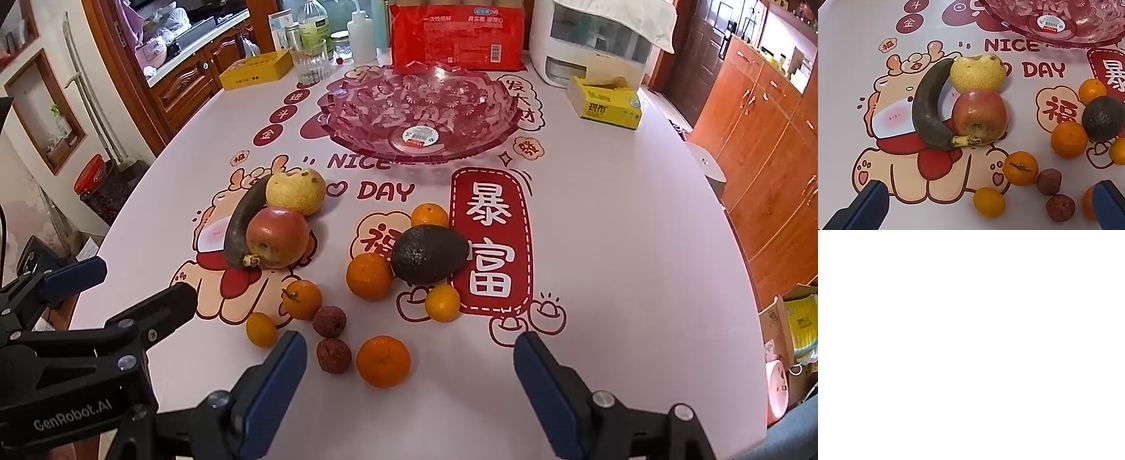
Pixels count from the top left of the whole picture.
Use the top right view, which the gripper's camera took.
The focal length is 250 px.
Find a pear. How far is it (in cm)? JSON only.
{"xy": [977, 72], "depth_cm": 30.5}
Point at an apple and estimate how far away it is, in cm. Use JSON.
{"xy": [979, 115], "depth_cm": 27.1}
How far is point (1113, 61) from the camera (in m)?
0.396
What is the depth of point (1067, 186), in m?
0.282
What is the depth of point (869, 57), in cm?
40.4
